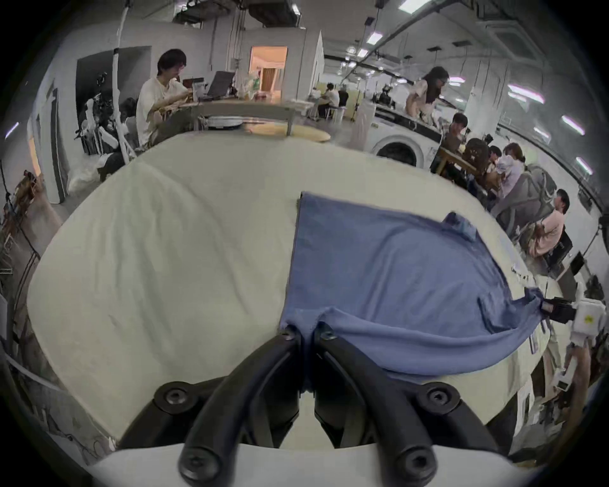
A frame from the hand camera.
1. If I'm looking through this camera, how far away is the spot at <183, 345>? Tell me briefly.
Somewhere near 17.2 centimetres.
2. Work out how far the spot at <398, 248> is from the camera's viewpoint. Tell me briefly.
Approximately 34.0 centimetres.
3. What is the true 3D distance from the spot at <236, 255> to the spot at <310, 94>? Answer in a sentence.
It comes to 603.6 centimetres.
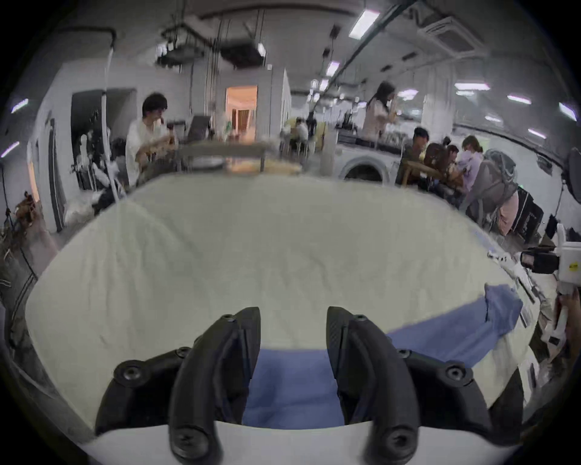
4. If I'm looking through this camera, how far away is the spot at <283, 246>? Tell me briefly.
Somewhere near 38.3 centimetres.
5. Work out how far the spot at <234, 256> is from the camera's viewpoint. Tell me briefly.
Approximately 34.0 centimetres.
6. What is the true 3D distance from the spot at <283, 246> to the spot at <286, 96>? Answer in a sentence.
It comes to 667.6 centimetres.
